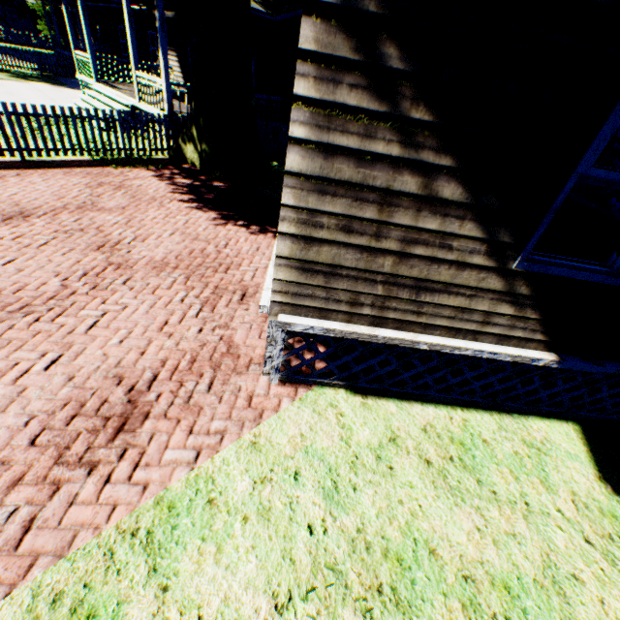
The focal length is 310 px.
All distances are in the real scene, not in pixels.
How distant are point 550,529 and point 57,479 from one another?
4457mm

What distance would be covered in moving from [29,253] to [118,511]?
15.2 ft

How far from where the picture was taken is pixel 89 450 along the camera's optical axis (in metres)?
2.80

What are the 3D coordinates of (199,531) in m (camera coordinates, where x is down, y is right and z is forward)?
(1.76, -0.88, 2.46)

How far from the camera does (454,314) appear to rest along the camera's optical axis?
3.07m

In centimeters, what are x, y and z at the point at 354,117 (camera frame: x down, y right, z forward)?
(-130, 30, 210)

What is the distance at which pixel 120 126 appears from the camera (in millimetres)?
9180

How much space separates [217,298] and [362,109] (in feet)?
11.6

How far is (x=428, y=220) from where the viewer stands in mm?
2508

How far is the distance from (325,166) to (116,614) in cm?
336

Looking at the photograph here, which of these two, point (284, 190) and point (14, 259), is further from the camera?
point (14, 259)

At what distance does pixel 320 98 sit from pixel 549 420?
4612 millimetres

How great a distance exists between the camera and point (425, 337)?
3.20 meters

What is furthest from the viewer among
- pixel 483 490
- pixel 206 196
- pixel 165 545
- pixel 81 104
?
pixel 81 104

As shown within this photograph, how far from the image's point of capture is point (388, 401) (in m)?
3.84

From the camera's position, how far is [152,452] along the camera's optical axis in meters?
2.88

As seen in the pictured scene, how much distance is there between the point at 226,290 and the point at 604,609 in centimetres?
533

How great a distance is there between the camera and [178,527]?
2463 mm

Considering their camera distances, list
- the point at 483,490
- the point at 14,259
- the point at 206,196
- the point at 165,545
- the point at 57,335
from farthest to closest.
the point at 206,196
the point at 14,259
the point at 57,335
the point at 483,490
the point at 165,545

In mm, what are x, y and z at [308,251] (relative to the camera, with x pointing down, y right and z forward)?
(-509, -13, 2693)

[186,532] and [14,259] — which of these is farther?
[14,259]

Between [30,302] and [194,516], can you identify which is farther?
[30,302]

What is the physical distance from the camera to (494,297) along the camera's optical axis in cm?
295
